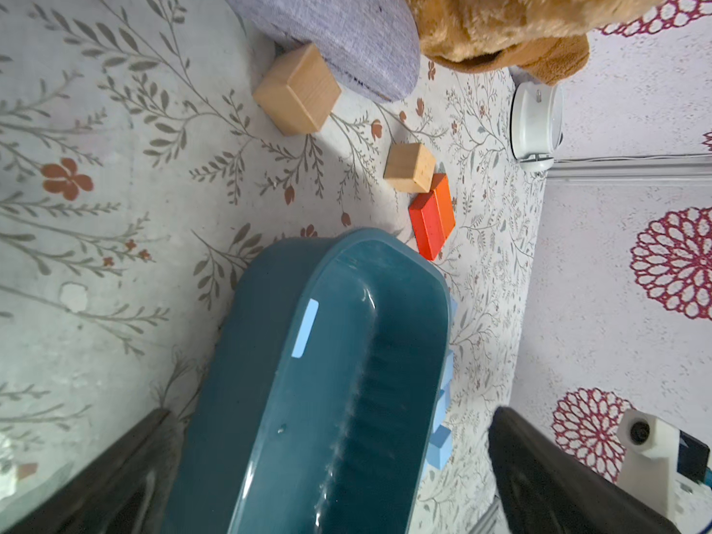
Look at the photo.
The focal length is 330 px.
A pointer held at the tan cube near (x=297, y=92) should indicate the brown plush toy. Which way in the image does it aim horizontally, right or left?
right
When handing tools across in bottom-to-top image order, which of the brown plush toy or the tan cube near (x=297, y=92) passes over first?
the tan cube
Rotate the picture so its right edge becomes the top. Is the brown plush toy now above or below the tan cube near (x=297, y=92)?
above
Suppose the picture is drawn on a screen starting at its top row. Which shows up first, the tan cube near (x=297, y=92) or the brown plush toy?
the brown plush toy
